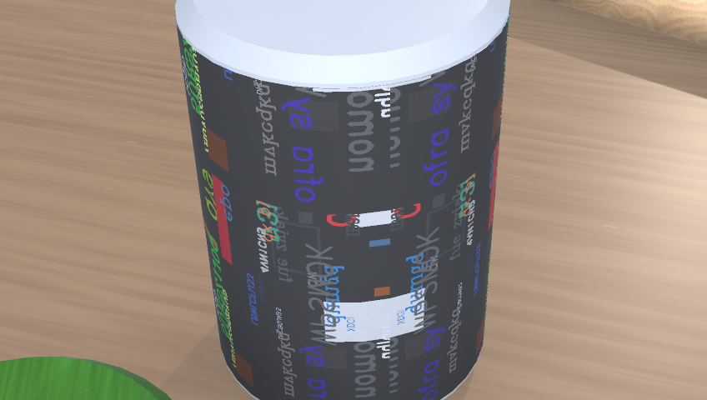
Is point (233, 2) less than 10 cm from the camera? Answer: no
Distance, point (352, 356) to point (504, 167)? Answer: around 13.1 cm
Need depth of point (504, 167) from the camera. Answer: around 36.2 cm
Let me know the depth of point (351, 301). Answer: around 24.1 cm
